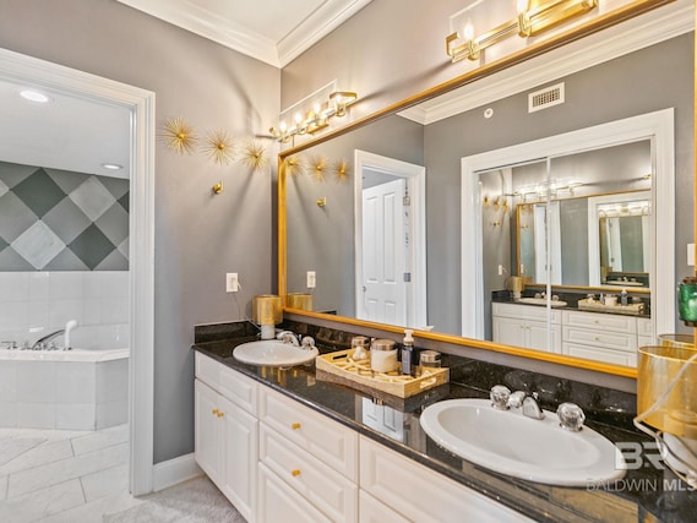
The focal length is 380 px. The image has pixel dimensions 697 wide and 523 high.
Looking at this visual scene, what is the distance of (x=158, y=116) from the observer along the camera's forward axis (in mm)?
2087

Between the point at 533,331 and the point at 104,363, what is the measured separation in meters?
3.09

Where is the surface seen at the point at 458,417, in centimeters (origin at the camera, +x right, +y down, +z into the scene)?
(35, 50, 121)

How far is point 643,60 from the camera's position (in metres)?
1.10

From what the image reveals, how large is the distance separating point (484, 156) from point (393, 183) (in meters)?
0.45

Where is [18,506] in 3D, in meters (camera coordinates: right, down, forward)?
(-1.73, 1.29, 1.97)

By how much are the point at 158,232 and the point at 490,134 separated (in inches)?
68.4

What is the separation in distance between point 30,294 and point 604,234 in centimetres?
495

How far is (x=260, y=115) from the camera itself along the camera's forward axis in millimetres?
2483

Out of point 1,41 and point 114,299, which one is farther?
point 114,299

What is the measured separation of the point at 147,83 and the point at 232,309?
1.35 m

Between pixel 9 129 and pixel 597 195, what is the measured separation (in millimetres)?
4071

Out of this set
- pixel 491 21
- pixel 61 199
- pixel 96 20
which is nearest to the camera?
pixel 491 21

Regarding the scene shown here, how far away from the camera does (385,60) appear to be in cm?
189

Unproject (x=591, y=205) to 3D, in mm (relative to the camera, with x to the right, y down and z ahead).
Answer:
(781, -182, 1225)

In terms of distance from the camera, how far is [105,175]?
4.36m

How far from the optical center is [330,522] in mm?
1218

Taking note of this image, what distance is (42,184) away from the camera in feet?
13.1

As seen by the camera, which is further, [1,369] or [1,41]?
[1,369]

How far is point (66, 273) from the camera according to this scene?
4099mm

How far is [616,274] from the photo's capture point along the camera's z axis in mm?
1162

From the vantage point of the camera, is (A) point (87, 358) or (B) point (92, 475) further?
(A) point (87, 358)

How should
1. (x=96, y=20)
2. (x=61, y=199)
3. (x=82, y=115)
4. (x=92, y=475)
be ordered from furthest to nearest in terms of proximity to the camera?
(x=61, y=199) → (x=82, y=115) → (x=92, y=475) → (x=96, y=20)
